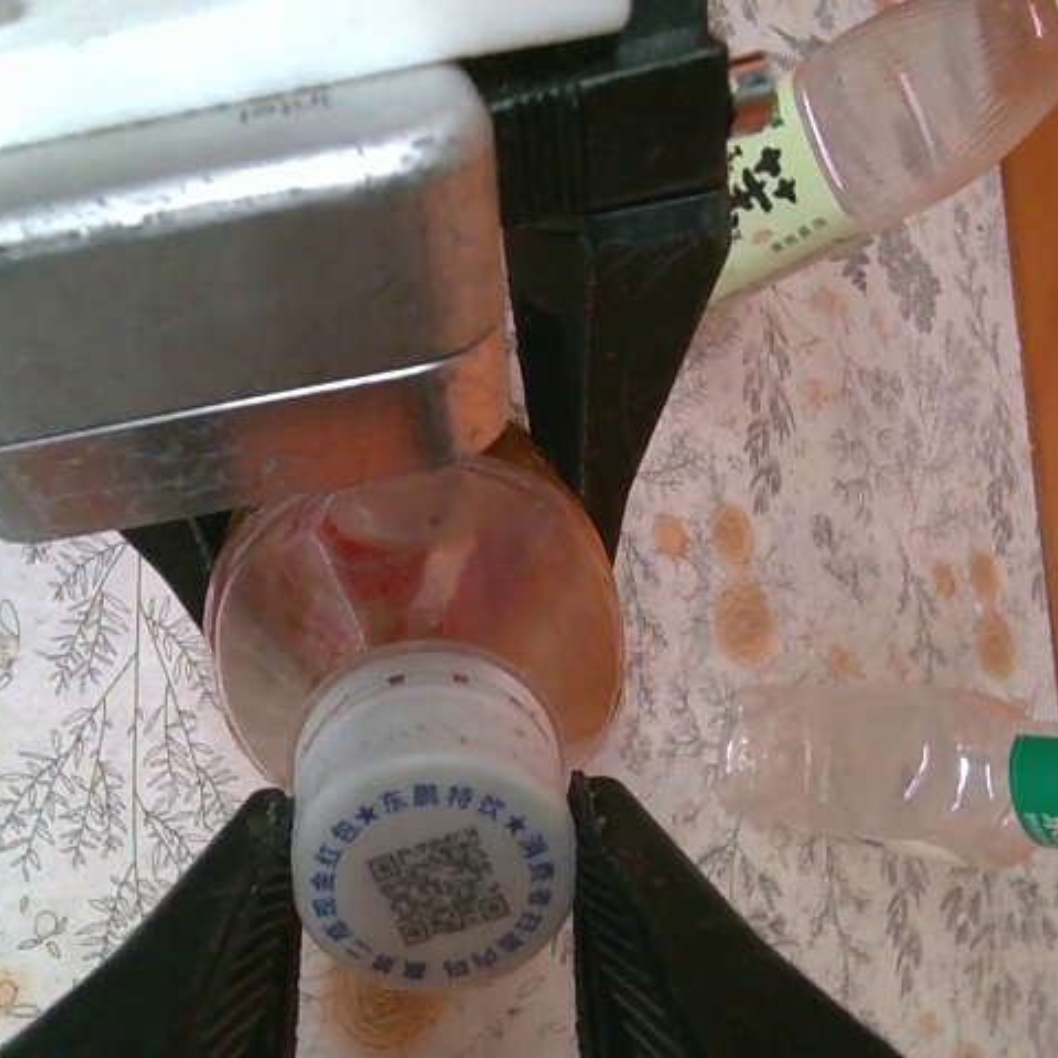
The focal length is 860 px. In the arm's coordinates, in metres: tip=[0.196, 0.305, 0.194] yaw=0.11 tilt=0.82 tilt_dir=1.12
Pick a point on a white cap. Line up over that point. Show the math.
White cap: pixel (428, 882)
Spot straight below the gripper: (429, 824)
Gap right in the picture ≈ -0.007 m
Gap up in the picture ≈ -0.004 m
Picture right, in the arm's axes = (cos(yaw), sin(yaw)) = (cos(0.11), sin(0.11)) = (0.994, 0.110)
Picture up, in the arm's axes = (-sin(yaw), cos(yaw)) = (-0.110, 0.994)
Move = gap right × picture right + gap up × picture up = -0.007 × (0.994, 0.110) + (-0.004) × (-0.110, 0.994) = (-0.007, -0.005) m
Target = tip + move = (0.196, 0.305) + (-0.007, -0.005) = (0.189, 0.300) m
Distance to move = √((-0.007)² + (-0.005)²) = 0.009 m
Lined up before moving (within 0.02 m)? 0.009 < 0.02, so yes
